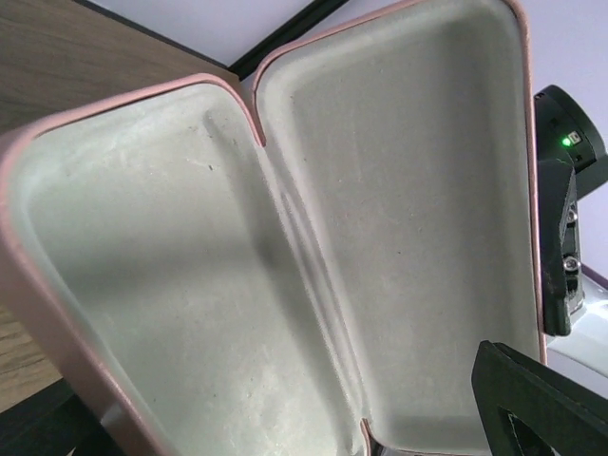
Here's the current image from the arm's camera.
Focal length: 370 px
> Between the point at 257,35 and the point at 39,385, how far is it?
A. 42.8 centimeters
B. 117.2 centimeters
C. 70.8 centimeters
C. 70.8 centimeters
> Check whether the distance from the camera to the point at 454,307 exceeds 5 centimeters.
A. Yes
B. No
A. Yes
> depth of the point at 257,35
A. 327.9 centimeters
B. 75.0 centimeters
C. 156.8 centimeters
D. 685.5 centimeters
B. 75.0 centimeters
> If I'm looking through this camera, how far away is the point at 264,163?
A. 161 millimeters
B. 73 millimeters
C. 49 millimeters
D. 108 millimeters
D. 108 millimeters
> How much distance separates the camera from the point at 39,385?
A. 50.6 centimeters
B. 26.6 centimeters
B. 26.6 centimeters
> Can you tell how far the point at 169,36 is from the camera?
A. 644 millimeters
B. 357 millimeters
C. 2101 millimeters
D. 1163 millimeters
A. 644 millimeters
